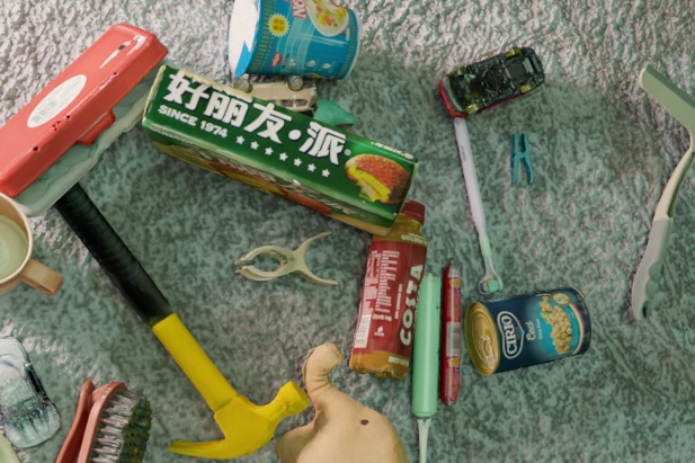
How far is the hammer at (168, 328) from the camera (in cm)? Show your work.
Opposite edges: (59, 197), (297, 414)
Real span across the line of sight ~ 29.5 cm
Span in pixels = sqrt((297 - 59)**2 + (414 - 197)**2) = 322 px
Focal length ~ 1030 px
Distance from the camera = focal length * real span / span in pixels = 1030 * 29.5 / 322 = 94.4 cm
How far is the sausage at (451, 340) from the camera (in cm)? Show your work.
Opposite edges: (453, 262), (450, 403)
Real span across the line of sight ~ 14.4 cm
Span in pixels = sqrt((453 - 450)**2 + (403 - 262)**2) = 141 px
Distance from the camera = focal length * real span / span in pixels = 1030 * 14.4 / 141 = 105.2 cm
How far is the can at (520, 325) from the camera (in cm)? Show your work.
Opposite edges: (465, 340), (590, 320)
Real span across the line of sight ~ 12.9 cm
Span in pixels = sqrt((590 - 465)**2 + (340 - 320)**2) = 127 px
Distance from the camera = focal length * real span / span in pixels = 1030 * 12.9 / 127 = 104.6 cm
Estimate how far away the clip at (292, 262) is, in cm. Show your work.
Opposite edges: (234, 263), (338, 283)
Real span across the line of sight ~ 10.2 cm
Span in pixels = sqrt((338 - 234)**2 + (283 - 263)**2) = 106 px
Distance from the camera = focal length * real span / span in pixels = 1030 * 10.2 / 106 = 99.1 cm
